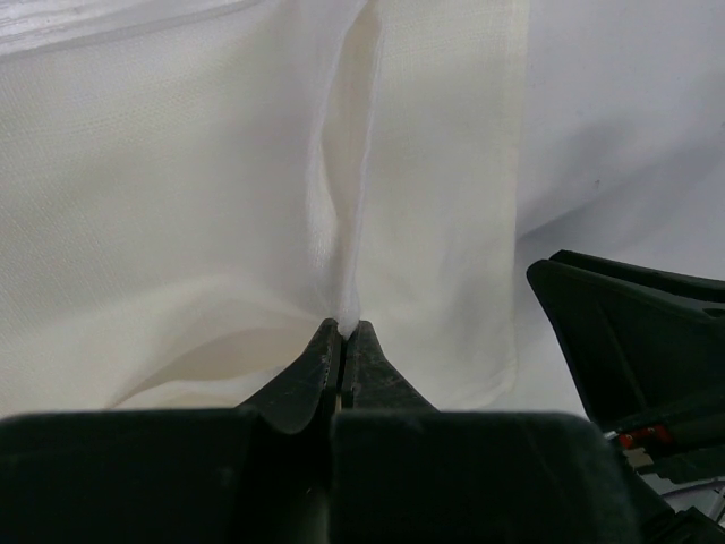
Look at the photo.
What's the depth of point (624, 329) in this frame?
18.2 cm, roughly.
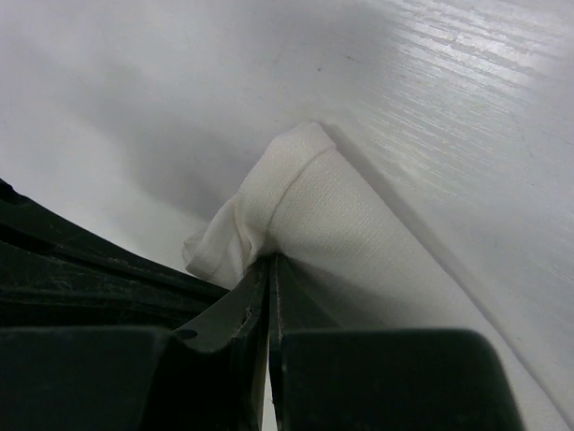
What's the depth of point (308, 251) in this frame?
13.2 cm, roughly.
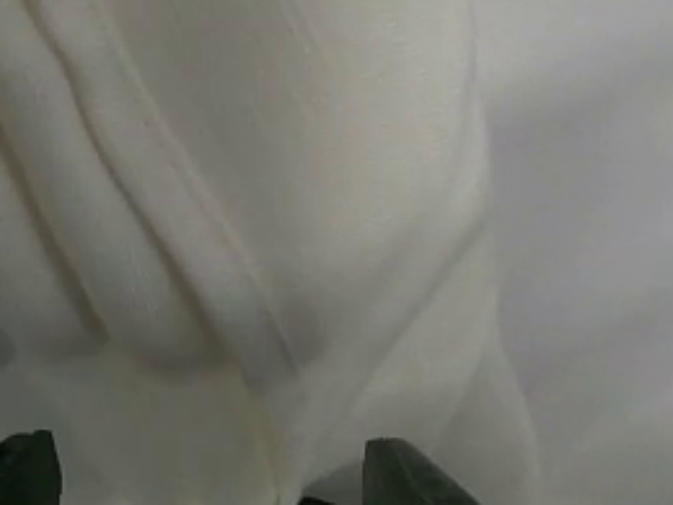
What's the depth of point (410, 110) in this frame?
16.2 cm, roughly.
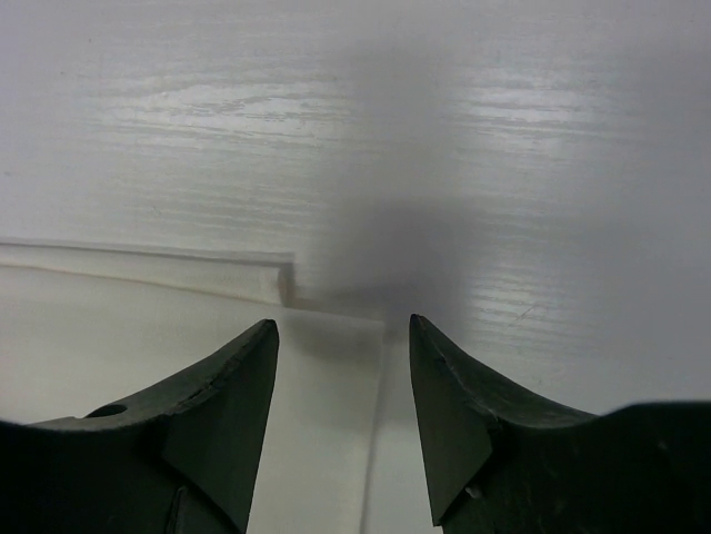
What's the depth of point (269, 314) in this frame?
17.2 cm, roughly.
